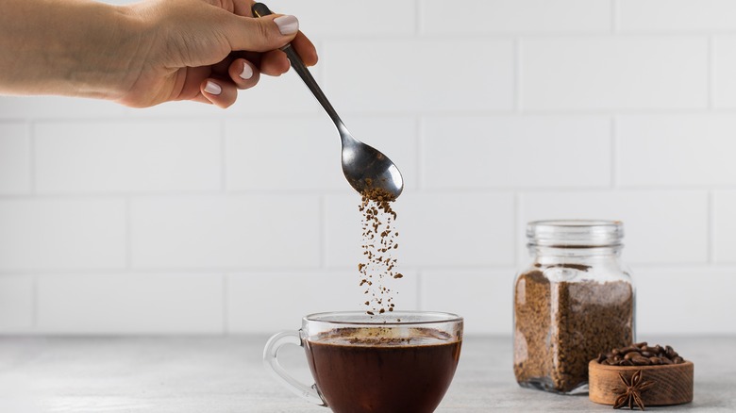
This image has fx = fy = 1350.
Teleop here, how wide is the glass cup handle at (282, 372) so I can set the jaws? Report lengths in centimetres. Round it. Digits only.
3
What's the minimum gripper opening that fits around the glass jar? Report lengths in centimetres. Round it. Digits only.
8
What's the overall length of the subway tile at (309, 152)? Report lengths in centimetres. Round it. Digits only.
17
